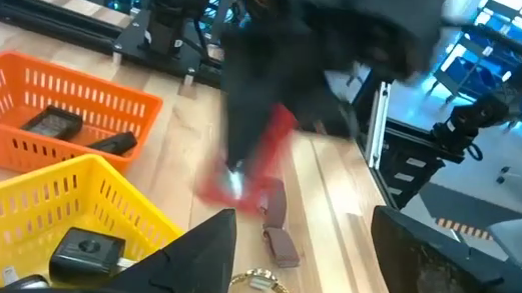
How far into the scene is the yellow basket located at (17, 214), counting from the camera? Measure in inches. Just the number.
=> 8.8
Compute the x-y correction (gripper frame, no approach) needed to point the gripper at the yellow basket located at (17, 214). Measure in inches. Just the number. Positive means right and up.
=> [-7.6, -2.1]
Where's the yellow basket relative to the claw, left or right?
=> left
